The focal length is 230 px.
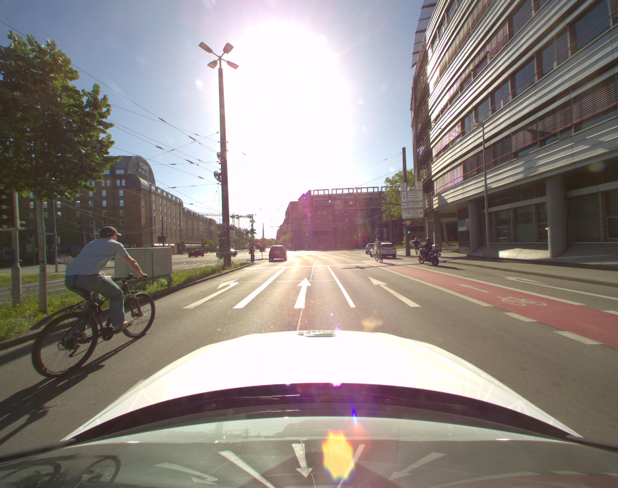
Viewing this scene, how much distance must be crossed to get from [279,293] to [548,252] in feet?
46.0

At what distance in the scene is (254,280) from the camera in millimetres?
10048

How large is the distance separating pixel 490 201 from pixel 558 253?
6.40 metres

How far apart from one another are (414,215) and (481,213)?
276 inches

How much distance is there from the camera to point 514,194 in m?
14.6

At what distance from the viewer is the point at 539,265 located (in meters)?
11.1

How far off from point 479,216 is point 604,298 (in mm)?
13095

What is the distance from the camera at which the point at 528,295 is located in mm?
6178

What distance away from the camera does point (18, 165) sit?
5023mm

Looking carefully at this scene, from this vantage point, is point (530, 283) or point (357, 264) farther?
point (357, 264)

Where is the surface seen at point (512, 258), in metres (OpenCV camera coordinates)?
(11.87, 0.92, 13.76)

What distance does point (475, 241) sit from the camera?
17282 mm

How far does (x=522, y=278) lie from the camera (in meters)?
8.68

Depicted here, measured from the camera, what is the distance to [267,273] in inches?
479

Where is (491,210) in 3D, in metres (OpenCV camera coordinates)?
(12.55, -2.27, 16.30)

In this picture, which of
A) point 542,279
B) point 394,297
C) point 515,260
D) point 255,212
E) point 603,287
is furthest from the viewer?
point 255,212

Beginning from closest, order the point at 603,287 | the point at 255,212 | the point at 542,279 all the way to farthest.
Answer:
the point at 603,287
the point at 542,279
the point at 255,212

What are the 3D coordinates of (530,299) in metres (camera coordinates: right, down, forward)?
(5.42, 1.41, 5.78)

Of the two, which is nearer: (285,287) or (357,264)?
(285,287)

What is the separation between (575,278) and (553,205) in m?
5.11

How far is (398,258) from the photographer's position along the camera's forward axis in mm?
21046

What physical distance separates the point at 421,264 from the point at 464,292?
29.0 ft

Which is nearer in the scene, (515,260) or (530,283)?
(530,283)
